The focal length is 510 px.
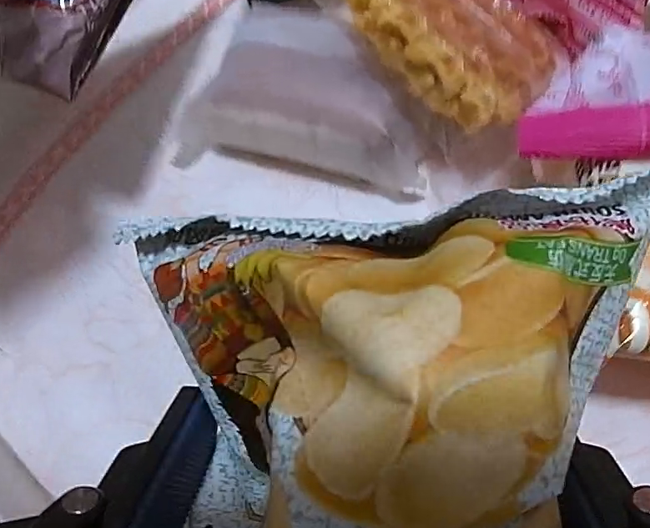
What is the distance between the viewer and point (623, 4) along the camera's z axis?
0.588 feet

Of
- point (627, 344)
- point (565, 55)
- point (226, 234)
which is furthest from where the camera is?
point (565, 55)

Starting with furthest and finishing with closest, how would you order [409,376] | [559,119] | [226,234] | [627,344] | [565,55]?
[565,55], [559,119], [627,344], [226,234], [409,376]

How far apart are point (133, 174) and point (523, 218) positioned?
0.174 m

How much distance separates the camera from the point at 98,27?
151 millimetres

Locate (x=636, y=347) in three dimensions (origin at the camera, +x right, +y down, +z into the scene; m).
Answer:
(0.084, 0.023, 0.120)

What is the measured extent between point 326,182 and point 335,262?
0.373 ft

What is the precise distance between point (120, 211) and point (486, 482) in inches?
7.15

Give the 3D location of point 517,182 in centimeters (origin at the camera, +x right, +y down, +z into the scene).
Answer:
(7.4, -3.2, 18.7)

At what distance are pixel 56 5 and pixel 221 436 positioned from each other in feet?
0.475

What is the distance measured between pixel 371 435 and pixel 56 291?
0.169m

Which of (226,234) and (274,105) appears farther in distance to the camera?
(274,105)

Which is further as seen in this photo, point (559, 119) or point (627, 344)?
point (559, 119)

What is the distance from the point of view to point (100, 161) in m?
0.215

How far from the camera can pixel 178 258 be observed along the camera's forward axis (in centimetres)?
9.8

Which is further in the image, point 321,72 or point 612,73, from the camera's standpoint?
point 321,72

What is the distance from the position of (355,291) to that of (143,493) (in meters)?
0.050

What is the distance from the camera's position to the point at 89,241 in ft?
0.652

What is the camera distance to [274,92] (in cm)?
18.4

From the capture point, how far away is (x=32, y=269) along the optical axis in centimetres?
19.7

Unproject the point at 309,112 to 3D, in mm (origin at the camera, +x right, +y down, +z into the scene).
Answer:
(-6, -55, 181)

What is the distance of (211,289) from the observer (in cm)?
9.4

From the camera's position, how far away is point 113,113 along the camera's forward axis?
226mm
